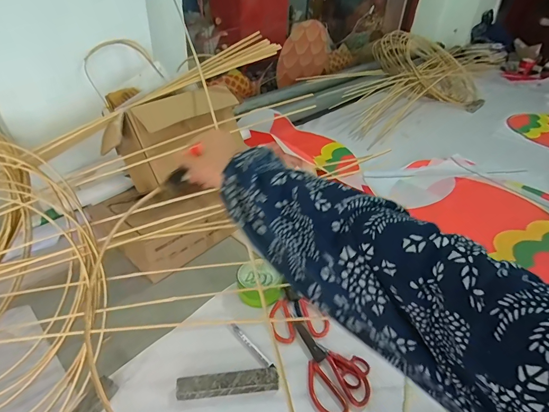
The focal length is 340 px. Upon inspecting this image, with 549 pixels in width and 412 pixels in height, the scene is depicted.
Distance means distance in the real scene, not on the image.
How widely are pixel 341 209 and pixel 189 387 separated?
0.47 meters

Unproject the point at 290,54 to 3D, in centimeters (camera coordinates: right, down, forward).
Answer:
(9.3, -89.9, 198.9)

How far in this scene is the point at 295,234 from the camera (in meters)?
0.33

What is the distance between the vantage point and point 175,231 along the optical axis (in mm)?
671

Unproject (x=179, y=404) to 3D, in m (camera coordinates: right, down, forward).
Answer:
(-0.169, 0.352, 0.594)

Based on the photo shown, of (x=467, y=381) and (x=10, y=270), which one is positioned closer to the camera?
(x=467, y=381)

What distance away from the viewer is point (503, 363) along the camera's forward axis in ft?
0.72

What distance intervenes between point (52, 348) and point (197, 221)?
33.4cm

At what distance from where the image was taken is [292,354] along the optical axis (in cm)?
67.9

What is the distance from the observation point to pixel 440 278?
25.3 centimetres

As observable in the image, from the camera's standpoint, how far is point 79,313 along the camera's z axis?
0.59 m

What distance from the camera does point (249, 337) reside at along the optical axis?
688mm

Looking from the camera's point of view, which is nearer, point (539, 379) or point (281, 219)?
point (539, 379)

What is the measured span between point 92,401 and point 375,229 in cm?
55.8

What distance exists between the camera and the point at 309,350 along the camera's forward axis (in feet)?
2.21

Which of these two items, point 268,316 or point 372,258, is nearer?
point 372,258

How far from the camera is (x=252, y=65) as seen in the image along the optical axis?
2.39m

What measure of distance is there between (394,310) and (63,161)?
80.8 cm

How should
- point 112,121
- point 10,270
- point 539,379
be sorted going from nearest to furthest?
point 539,379
point 10,270
point 112,121

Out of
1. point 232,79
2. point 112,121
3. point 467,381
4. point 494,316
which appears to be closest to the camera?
point 494,316

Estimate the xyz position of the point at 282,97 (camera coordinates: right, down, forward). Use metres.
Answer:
(0.038, -0.540, 1.663)

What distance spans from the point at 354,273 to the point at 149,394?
49.9 centimetres

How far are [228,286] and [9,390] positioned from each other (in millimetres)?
436
